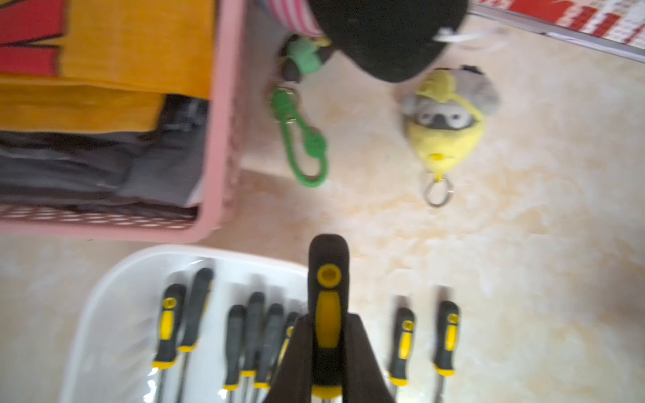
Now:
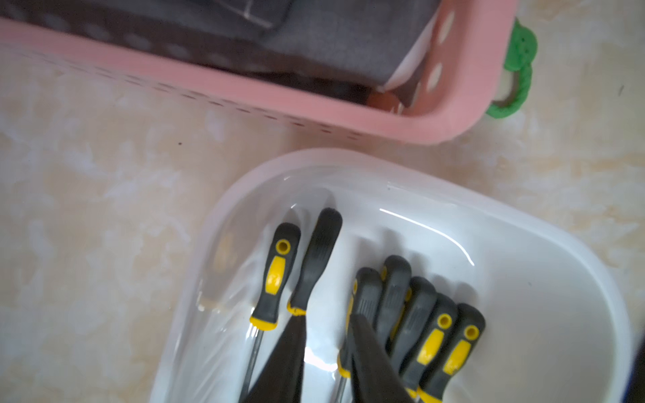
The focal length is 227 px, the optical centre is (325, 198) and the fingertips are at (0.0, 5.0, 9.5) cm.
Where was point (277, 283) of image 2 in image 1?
[169, 331]
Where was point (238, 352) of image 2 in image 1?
[145, 393]
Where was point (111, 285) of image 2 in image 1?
[34, 363]
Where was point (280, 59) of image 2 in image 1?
[129, 199]
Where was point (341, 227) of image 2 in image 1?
[214, 279]
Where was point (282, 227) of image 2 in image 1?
[169, 288]
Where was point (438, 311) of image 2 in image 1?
[288, 325]
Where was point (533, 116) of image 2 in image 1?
[337, 181]
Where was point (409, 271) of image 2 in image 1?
[263, 301]
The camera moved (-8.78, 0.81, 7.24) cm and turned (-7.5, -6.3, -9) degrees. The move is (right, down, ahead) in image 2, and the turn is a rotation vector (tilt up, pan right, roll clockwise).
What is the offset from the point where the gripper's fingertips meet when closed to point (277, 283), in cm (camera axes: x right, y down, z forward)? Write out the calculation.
In image 1: (169, 331)
Lens distortion: small
Corrected for the turn = (169, 331) rotated by (7.5, 6.3, 9) degrees = (196, 266)
Disparity in x = 196 - 277 = -81 px
Pixels from centre = 196 - 325 = -129 px
Depth = (focal length * move right - pixels from centre * move ahead) / disparity = (227 * (-8.78) - (-129) * 7.24) / (-81) = (-1993.06 - (-933.96)) / (-81) = -1059.1 / (-81) = 13.1 cm
Right of the camera ~ -2.8 cm
Down from the camera ~ 4.6 cm
From the fingertips = (right, down, depth) - fingertips = (-2.8, 4.6, 13.1) - (0.0, 5.0, 9.5) = (-2.8, -0.4, 3.6) cm
Would the fingertips close on that exact spot? no
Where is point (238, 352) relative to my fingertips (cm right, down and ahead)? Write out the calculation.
In image 1: (145, 393)
Lens distortion: small
Corrected for the turn = (145, 393) rotated by (7.5, 6.3, 9) degrees = (174, 311)
Disparity in x = 174 - 238 = -64 px
Pixels from centre = 174 - 325 = -151 px
Depth = (focal length * move right - pixels from centre * move ahead) / disparity = (227 * (-8.78) - (-151) * 7.24) / (-64) = (-1993.06 - (-1093.24)) / (-64) = -899.82 / (-64) = 14.1 cm
Right of the camera ~ -5.4 cm
Down from the camera ~ 9.0 cm
From the fingertips = (right, down, depth) - fingertips = (-5.4, 9.0, 14.1) - (0.0, 5.0, 9.5) = (-5.4, 4.0, 4.6) cm
Would the fingertips close on that exact spot? no
